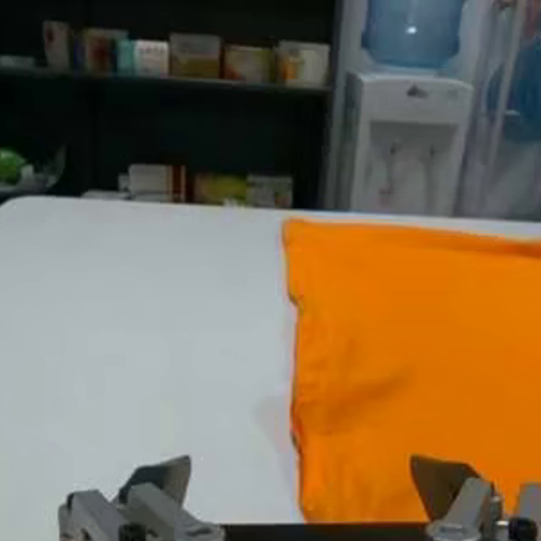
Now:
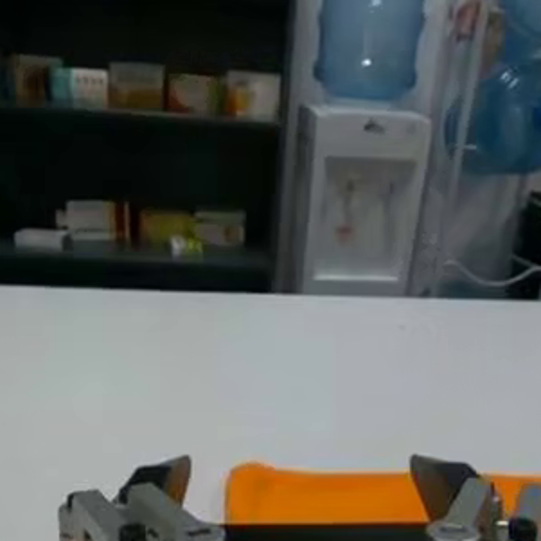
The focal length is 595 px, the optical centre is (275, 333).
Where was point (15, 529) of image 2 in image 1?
[138, 331]
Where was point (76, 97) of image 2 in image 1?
[139, 67]
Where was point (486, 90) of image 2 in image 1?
[527, 57]
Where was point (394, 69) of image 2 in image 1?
[438, 37]
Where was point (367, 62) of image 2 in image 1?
[412, 30]
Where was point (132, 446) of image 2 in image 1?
[214, 295]
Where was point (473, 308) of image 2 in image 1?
[491, 228]
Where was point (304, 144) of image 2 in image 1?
[351, 110]
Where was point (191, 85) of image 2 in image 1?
[244, 55]
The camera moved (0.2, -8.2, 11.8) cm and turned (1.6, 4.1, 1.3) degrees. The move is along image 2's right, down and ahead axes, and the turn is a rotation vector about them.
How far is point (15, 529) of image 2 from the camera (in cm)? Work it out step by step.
In image 1: (138, 331)
Lens distortion: small
With the camera's turn undone = (138, 331) rotated by (-1.6, -4.1, -1.3) degrees = (92, 351)
Disparity in y = 351 - 529 = -178 px
Pixels from centre = 351 - 333 = 18 px
Depth = (focal length * move down - pixels from centre * move ahead) / disparity = (595 * (-8.2) - 18 * 11.8) / (-178) = (-4879 - 212.4) / (-178) = -5091.4 / (-178) = 28.6 cm
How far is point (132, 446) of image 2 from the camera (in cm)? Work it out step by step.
In image 1: (214, 295)
Lens distortion: small
With the camera's turn undone = (214, 295) rotated by (-1.6, -4.1, -1.3) degrees = (170, 313)
Disparity in y = 313 - 446 = -133 px
Pixels from centre = 313 - 333 = -20 px
Depth = (focal length * move down - pixels from centre * move ahead) / disparity = (595 * (-8.2) - (-20) * 11.8) / (-133) = (-4879 - (-236)) / (-133) = -4643 / (-133) = 34.9 cm
